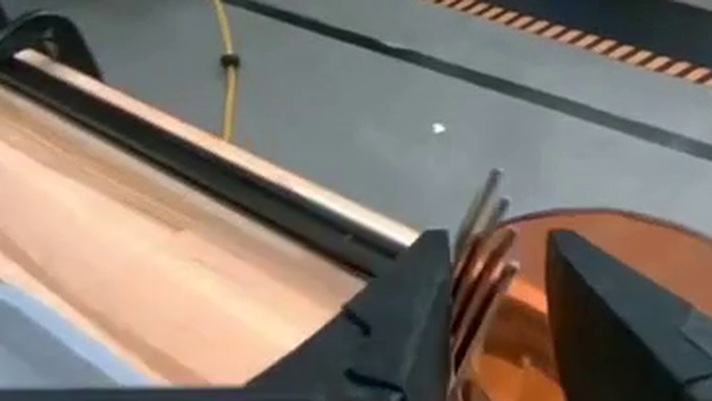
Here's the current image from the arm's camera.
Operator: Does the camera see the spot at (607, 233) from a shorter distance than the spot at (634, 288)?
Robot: No.
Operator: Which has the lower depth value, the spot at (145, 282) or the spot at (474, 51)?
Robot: spot at (145, 282)
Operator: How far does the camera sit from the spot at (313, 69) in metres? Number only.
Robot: 2.08
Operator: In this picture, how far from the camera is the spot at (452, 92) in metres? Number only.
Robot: 1.91
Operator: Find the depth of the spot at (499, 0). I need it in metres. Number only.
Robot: 2.30
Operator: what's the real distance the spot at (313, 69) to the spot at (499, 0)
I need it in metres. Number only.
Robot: 0.78
